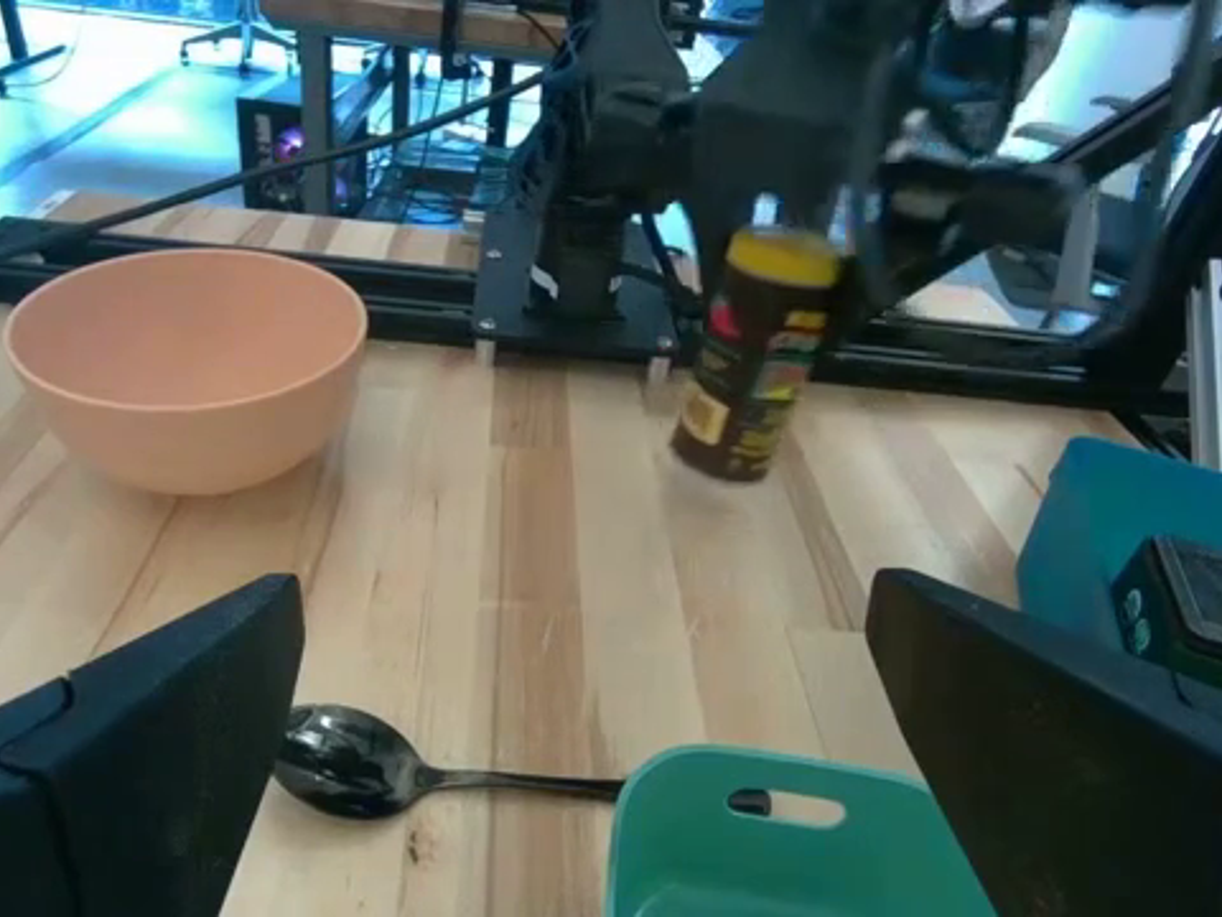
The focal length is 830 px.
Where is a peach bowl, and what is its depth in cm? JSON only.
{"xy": [182, 352], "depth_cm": 41.6}
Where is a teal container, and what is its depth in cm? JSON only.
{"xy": [709, 862], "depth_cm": 24.2}
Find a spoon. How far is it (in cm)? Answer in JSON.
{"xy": [352, 773], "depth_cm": 25.8}
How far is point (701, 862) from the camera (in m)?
0.242
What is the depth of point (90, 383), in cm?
38.1
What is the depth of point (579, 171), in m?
0.446
